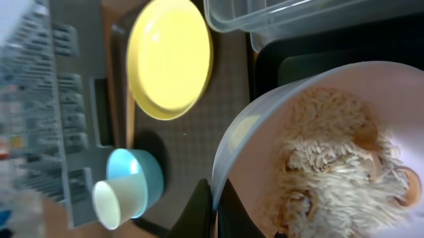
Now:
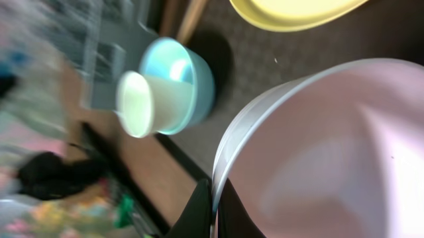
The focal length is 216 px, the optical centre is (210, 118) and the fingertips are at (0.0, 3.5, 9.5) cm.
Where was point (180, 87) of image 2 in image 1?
[135, 178]
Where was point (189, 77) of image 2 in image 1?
[139, 168]
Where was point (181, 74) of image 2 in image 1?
[137, 168]
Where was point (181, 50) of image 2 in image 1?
[126, 153]
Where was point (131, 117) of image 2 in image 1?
[106, 216]
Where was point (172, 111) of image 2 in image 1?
[135, 198]
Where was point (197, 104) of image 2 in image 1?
[150, 185]
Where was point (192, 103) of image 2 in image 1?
[145, 186]
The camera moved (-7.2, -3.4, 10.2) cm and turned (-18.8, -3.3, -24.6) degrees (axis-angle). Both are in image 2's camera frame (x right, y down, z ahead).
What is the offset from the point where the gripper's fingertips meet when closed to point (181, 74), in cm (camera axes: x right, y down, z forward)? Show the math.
Match in image 1: (137, 168)
Lens distortion: small
Corrected for the turn = (137, 168) rotated by (18.8, 3.3, 24.6) degrees = (151, 66)
Parallax in x = 151 - 181 = -30 px
Pixels from centre = 151 - 210 = -59 px
Depth = (focal length * move right - pixels from centre * move ahead) / parallax = (216 * (-7.2) - (-59) * 10.2) / (-30) = (-1555.2 - (-601.8)) / (-30) = -953.4 / (-30) = 31.8 cm
Right of the camera = (x - centre x) * depth / focal length = (181 - 210) * 31.8 / 216 = -4.3 cm
Down from the camera = (y - centre y) * depth / focal length = (74 - 118) * 31.8 / 216 = -6.5 cm
From the fingertips = (right, down, depth) - fingertips = (-4.3, -6.5, 31.8) - (0.0, 3.5, 9.5) = (-4.3, -10.0, 22.3) cm
Between the fingers? no
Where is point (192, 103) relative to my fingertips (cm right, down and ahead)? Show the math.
Match in image 1: (145, 186)
Lens distortion: small
Corrected for the turn = (145, 186) rotated by (18.8, 3.3, 24.6) degrees = (153, 86)
Parallax in x = 153 - 192 = -39 px
Pixels from centre = 153 - 210 = -57 px
Depth = (focal length * move right - pixels from centre * move ahead) / parallax = (216 * (-7.2) - (-57) * 10.2) / (-39) = (-1555.2 - (-581.4)) / (-39) = -973.8 / (-39) = 25.0 cm
Right of the camera = (x - centre x) * depth / focal length = (192 - 210) * 25.0 / 216 = -2.1 cm
Down from the camera = (y - centre y) * depth / focal length = (103 - 118) * 25.0 / 216 = -1.7 cm
From the fingertips = (right, down, depth) - fingertips = (-2.1, -1.7, 25.0) - (0.0, 3.5, 9.5) = (-2.1, -5.2, 15.5) cm
Between the fingers? no
